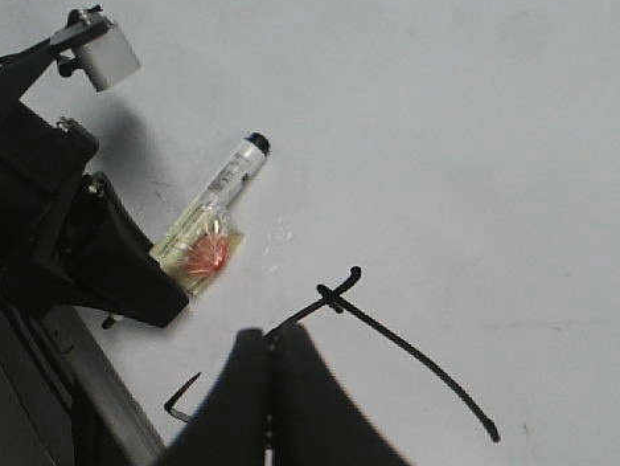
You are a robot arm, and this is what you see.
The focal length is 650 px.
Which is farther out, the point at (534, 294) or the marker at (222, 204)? marker at (222, 204)
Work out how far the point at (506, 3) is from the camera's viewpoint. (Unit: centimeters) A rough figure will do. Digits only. 32
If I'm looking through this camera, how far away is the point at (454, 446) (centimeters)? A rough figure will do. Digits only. 29
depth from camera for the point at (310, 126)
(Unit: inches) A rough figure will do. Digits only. 14
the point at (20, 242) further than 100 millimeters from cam Yes
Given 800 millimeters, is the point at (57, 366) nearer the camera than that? Yes
